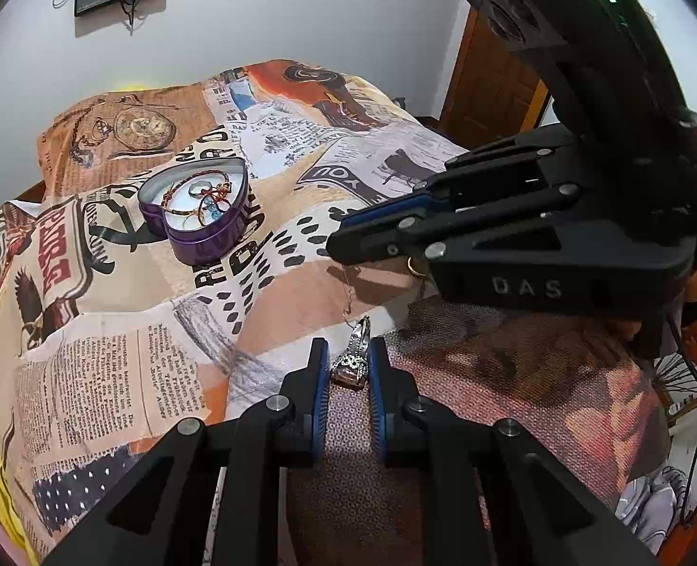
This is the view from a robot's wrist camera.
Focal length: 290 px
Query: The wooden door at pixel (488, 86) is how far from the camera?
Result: Close to 147.2 cm.
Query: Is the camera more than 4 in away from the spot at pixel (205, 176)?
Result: yes
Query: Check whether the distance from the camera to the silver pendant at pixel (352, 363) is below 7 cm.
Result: no
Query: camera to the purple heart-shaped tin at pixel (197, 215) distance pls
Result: It's about 19.5 cm away.
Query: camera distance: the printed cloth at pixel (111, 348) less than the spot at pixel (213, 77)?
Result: yes
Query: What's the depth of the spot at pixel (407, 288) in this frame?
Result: The camera is 15.3 cm from the spot at pixel (407, 288).
